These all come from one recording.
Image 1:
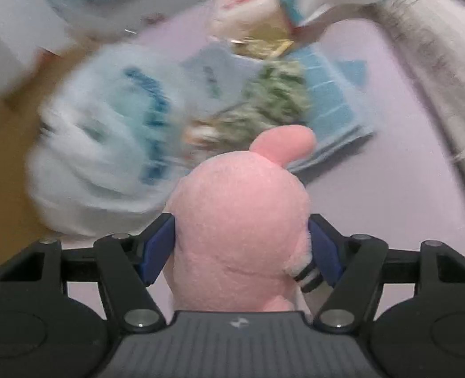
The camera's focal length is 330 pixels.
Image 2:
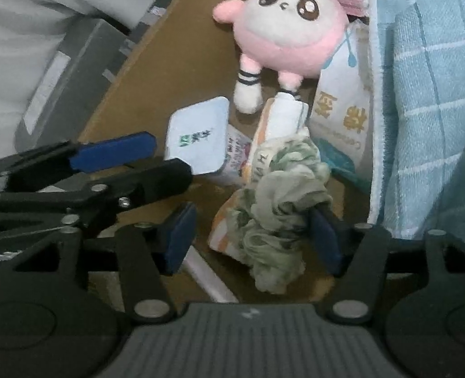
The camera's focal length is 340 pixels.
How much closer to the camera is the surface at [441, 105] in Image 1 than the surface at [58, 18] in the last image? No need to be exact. 746 mm.
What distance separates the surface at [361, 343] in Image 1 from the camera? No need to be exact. 54 mm.
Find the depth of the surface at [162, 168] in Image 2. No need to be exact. 168 mm.
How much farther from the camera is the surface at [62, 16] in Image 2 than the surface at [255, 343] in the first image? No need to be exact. 941 mm.
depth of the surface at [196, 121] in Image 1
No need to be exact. 330 mm.
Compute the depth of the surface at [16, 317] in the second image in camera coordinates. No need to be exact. 51 mm.
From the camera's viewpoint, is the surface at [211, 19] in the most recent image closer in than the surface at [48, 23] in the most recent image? Yes.
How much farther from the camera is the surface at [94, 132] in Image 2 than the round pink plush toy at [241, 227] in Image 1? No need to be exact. 113 mm.
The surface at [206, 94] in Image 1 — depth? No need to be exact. 320 mm.
